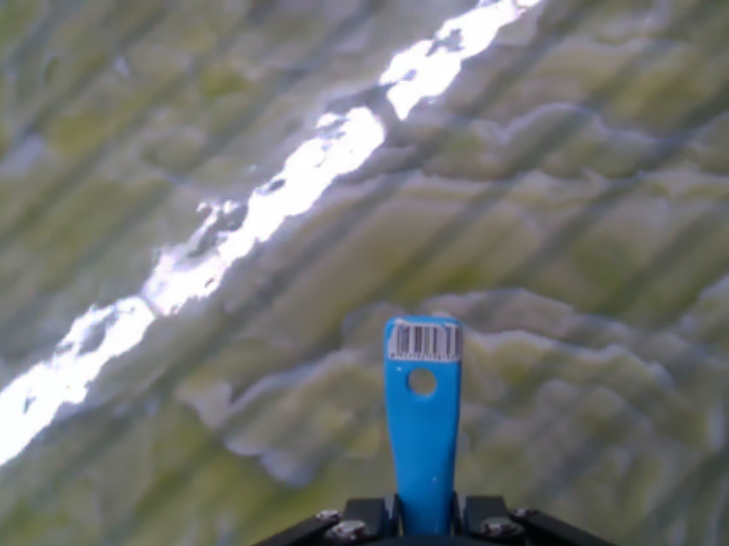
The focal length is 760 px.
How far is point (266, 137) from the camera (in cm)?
39.2
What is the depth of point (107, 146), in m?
0.404
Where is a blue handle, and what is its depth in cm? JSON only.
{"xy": [428, 428], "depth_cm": 15.8}
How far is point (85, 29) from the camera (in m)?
0.418
